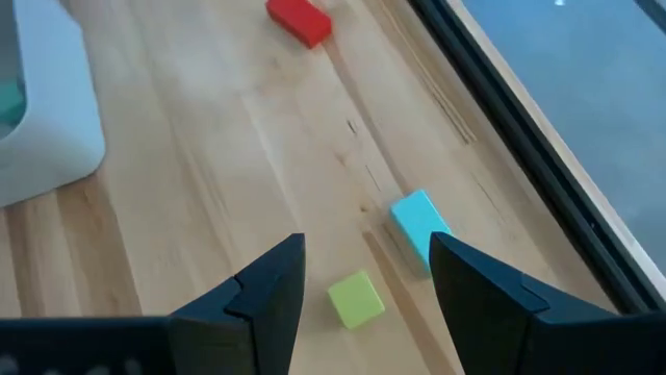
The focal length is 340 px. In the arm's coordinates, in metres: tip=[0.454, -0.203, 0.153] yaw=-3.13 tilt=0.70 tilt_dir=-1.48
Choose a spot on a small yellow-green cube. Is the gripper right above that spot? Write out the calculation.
Small yellow-green cube: pixel (355, 298)
Where the gripper would land: (367, 278)
Offset right in the picture ~ -0.009 m
Offset up in the picture ~ -0.014 m
Picture right, in the arm's axes = (cos(yaw), sin(yaw)) = (cos(-3.13), sin(-3.13)) = (-1.000, -0.012)
Picture up, in the arm's axes = (-sin(yaw), cos(yaw)) = (0.012, -1.000)
Move = offset right * picture right + offset up * picture up = -0.009 * (-1.000, -0.012) + (-0.014) * (0.012, -1.000) = (0.009, 0.014) m
Target = tip + move = (0.454, -0.203) + (0.009, 0.014) = (0.463, -0.189) m
Distance to move = sqrt(0.009**2 + 0.014**2) = 0.017 m
Lined up (within 0.02 m)? 0.017 < 0.02, so yes
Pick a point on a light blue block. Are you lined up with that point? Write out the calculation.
Light blue block: pixel (420, 226)
Where the gripper would land: (367, 278)
Offset right in the picture ~ 0.040 m
Offset up in the picture ~ 0.040 m
Picture right, in the arm's axes = (cos(yaw), sin(yaw)) = (cos(-3.13), sin(-3.13)) = (-1.000, -0.012)
Picture up, in the arm's axes = (-sin(yaw), cos(yaw)) = (0.012, -1.000)
Move = offset right * picture right + offset up * picture up = 0.040 * (-1.000, -0.012) + 0.040 * (0.012, -1.000) = (-0.040, -0.040) m
Target = tip + move = (0.454, -0.203) + (-0.040, -0.040) = (0.414, -0.243) m
Distance to move = sqrt((-0.040)**2 + (-0.040)**2) = 0.057 m
Lined up (within 0.02 m)? 0.057 >= 0.02, so no
